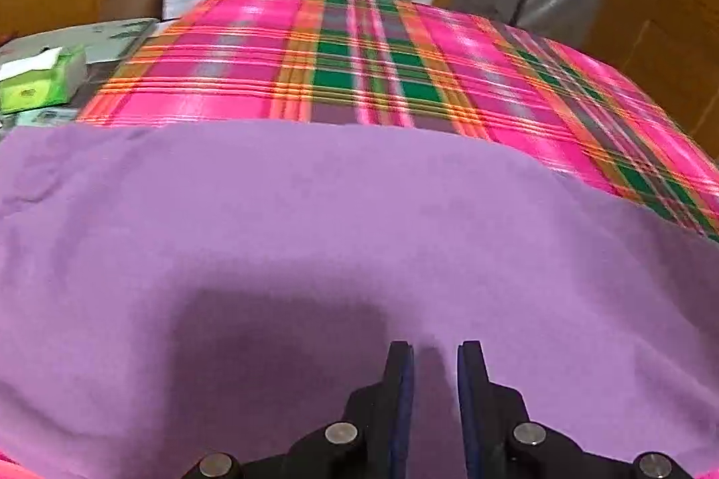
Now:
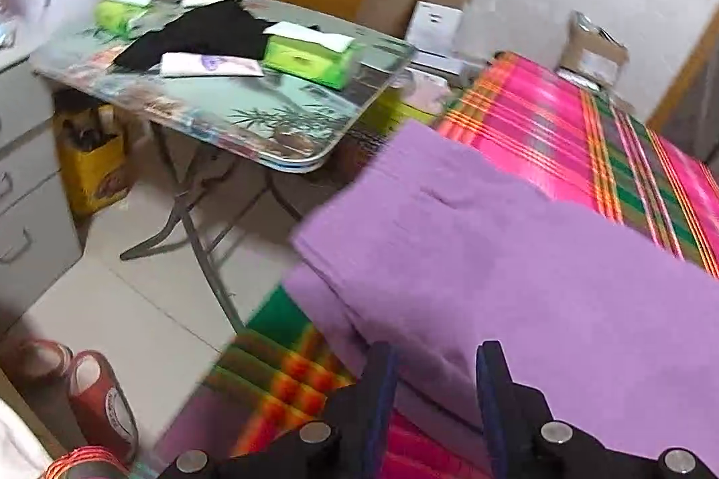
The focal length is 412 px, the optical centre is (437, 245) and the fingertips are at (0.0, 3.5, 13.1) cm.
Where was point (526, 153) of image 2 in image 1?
[185, 85]
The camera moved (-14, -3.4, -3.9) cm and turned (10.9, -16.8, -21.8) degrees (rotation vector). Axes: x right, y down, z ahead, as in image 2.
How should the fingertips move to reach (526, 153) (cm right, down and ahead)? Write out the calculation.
Same point in image 1: (185, 85)
Lens distortion: too large to triangulate
Estimated depth ≈ 35.6 cm
Right of the camera ≈ 7.9 cm
Down from the camera ≈ -8.2 cm
Offset = (right, down, depth) − fingertips = (7.9, -8.2, 35.6) − (0.0, 3.5, 13.1) = (7.9, -11.7, 22.5) cm
Between the fingers? no
